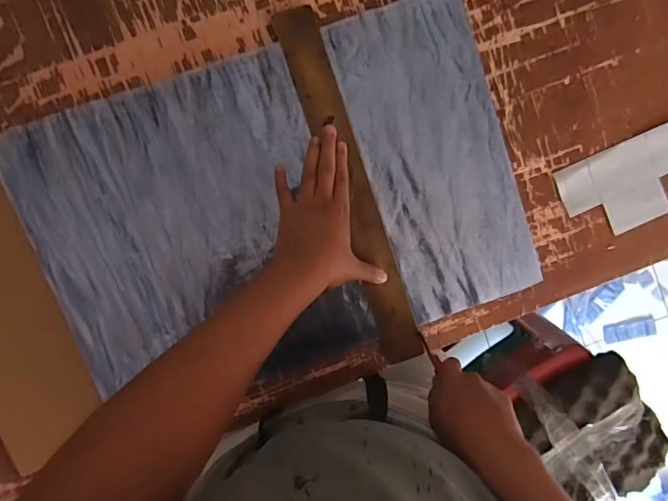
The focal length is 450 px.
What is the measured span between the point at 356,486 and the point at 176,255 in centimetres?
34.3

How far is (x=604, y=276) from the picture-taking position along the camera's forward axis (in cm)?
56.8

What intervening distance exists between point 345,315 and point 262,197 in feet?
0.58

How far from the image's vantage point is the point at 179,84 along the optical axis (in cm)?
52.6

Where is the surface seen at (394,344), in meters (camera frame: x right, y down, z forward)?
(0.078, 0.119, 0.575)

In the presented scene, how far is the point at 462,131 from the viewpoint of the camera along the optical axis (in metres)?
0.53

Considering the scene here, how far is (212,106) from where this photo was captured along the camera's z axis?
1.732ft

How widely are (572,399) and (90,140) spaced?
3.035 feet

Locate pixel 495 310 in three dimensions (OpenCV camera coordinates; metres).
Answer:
(0.208, 0.076, 0.571)

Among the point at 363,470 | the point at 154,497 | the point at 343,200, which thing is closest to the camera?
the point at 154,497

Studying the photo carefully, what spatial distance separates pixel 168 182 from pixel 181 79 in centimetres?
12.0

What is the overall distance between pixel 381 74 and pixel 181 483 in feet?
1.47

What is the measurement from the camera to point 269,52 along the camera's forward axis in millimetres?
527

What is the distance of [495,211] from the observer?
0.55m

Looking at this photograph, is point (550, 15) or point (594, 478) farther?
point (594, 478)

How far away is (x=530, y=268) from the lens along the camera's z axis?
1.833ft

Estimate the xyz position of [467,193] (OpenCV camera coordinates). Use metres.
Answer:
(0.165, -0.070, 0.544)

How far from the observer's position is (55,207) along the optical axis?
0.53m

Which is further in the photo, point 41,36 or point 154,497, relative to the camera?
point 41,36

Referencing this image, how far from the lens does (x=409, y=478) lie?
0.34 m

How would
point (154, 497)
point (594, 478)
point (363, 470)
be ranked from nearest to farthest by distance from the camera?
point (154, 497) → point (363, 470) → point (594, 478)

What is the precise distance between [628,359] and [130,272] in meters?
1.61

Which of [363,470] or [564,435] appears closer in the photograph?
[363,470]
